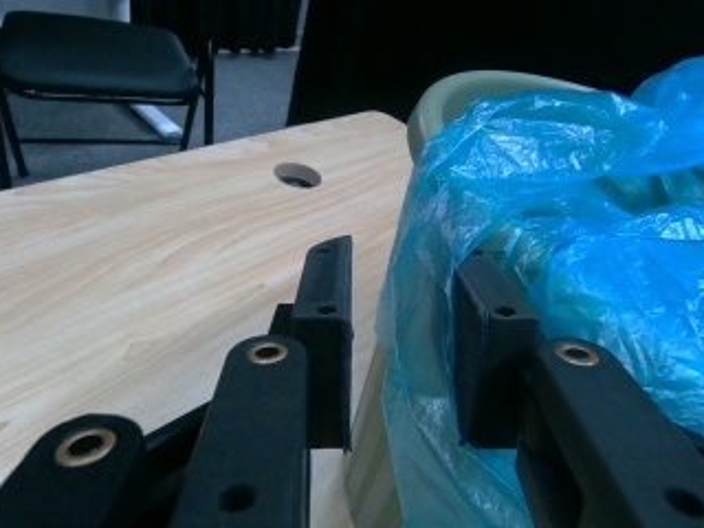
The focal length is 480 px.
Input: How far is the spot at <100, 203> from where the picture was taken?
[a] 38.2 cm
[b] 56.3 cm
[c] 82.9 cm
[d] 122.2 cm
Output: a
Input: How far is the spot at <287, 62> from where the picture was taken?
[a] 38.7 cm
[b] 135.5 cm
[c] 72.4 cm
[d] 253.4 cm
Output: d
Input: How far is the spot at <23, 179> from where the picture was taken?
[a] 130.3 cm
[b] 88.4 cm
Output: a
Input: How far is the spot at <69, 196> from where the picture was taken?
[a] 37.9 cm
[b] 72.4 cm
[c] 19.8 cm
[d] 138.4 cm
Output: a
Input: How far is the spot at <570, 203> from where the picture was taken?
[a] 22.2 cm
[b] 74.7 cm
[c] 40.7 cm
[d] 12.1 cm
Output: d
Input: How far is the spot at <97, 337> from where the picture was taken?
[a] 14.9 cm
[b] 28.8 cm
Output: b
